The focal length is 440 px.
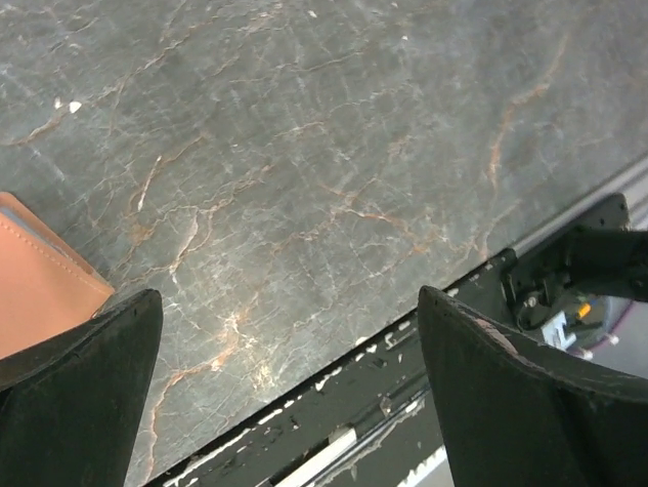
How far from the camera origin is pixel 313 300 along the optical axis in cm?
30.3

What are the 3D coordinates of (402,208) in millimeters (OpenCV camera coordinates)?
(59, -26, 340)

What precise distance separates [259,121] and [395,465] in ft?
0.90

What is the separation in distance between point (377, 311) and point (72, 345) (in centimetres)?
25.8

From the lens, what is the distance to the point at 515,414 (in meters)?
0.09

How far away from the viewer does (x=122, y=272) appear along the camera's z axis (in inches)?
9.34

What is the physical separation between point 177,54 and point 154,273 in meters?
0.13

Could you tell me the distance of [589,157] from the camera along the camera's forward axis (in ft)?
1.53

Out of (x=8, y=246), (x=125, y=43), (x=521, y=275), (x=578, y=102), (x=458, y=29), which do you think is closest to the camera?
(x=8, y=246)

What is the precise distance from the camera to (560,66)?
434 millimetres

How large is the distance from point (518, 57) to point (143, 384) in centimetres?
41.0

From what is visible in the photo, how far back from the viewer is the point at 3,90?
204 mm

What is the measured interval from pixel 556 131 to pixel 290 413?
1.171ft

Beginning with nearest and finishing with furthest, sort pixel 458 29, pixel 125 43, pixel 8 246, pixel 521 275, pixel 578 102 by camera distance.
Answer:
pixel 8 246 < pixel 125 43 < pixel 458 29 < pixel 521 275 < pixel 578 102

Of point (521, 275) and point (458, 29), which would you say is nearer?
point (458, 29)

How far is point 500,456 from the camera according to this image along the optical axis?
93 mm

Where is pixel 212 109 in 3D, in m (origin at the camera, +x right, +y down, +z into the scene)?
(-0.067, -0.080, 0.259)

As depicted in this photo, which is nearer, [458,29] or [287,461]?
[287,461]

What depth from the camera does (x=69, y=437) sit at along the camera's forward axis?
84 millimetres

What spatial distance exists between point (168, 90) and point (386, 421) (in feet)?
0.91

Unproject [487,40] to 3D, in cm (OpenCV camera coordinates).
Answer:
(13.7, -17.1, 38.1)

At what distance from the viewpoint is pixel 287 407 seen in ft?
0.97

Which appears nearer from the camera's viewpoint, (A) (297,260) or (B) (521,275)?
(A) (297,260)
